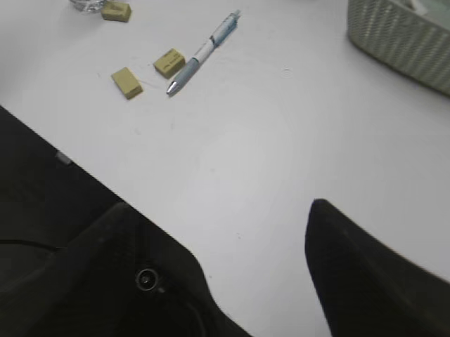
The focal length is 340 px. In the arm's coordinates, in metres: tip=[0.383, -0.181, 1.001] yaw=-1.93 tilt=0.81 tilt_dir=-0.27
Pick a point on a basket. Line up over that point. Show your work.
Basket: pixel (406, 36)
Where the gripper would land: (240, 269)
Offset right in the image ~ 0.168 m
Offset up in the image ~ 0.209 m
Image right, in the arm's axes = (cos(yaw), sin(yaw)) = (cos(-1.93), sin(-1.93)) = (-0.352, -0.936)
Image up, in the arm's axes = (-sin(yaw), cos(yaw)) = (0.936, -0.352)
Move = offset right * image right + offset up * image up = 0.168 * (-0.352, -0.936) + 0.209 * (0.936, -0.352) = (0.136, -0.231) m
Target = tip + move = (0.383, -0.181) + (0.136, -0.231) = (0.519, -0.412) m
Length of the move = sqrt(0.136**2 + (-0.231)**2) = 0.268 m
Lined up to begin with (within 0.02 m)? 0.268 >= 0.02, so no
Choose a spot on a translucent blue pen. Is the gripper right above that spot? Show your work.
Translucent blue pen: pixel (228, 24)
Where the gripper would land: (240, 269)
Offset right in the image ~ -0.007 m
Offset up in the image ~ 0.285 m
Image right, in the arm's axes = (cos(yaw), sin(yaw)) = (cos(-1.93), sin(-1.93)) = (-0.352, -0.936)
Image up, in the arm's axes = (-sin(yaw), cos(yaw)) = (0.936, -0.352)
Move = offset right * image right + offset up * image up = -0.007 * (-0.352, -0.936) + 0.285 * (0.936, -0.352) = (0.269, -0.094) m
Target = tip + move = (0.383, -0.181) + (0.269, -0.094) = (0.652, -0.275) m
Length of the move = sqrt(0.269**2 + (-0.094)**2) = 0.285 m
Lined up (within 0.02 m)? 0.285 >= 0.02, so no
